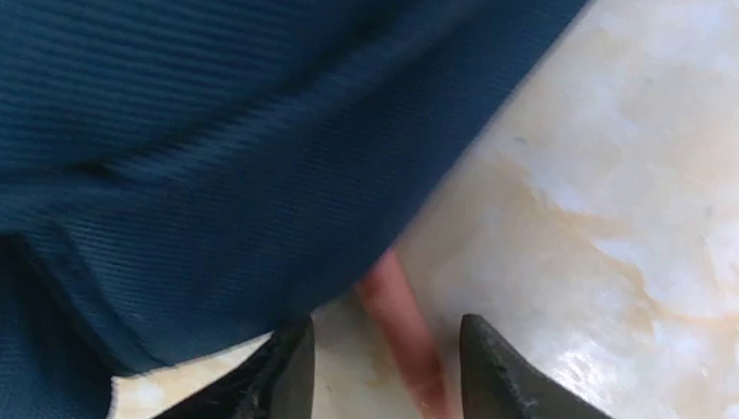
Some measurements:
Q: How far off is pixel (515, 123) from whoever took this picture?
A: Around 15.1 cm
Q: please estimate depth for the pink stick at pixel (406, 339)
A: Around 15.0 cm
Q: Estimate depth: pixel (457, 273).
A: Around 15.1 cm
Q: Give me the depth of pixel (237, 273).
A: Around 11.8 cm
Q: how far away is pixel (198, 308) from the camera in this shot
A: Around 11.9 cm
